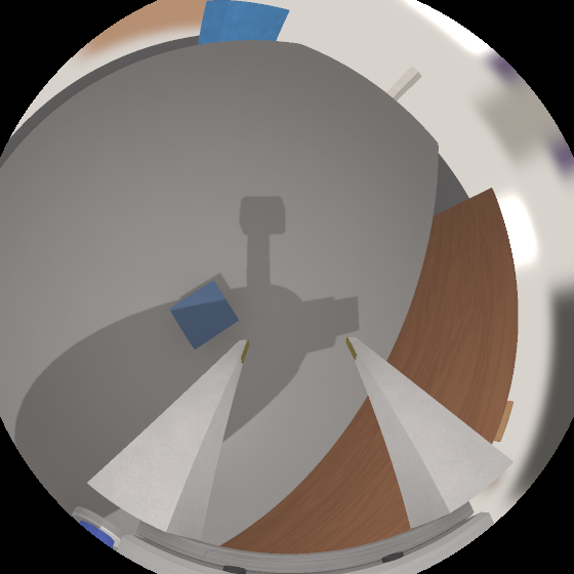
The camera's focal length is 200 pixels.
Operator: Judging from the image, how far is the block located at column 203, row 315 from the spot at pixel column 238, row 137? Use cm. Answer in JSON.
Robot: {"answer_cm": 20.9}
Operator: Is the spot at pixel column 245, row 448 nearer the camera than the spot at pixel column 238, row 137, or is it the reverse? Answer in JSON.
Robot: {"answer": "spot at pixel column 245, row 448"}
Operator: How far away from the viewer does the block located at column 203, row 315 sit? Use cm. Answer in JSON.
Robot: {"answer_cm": 12.4}
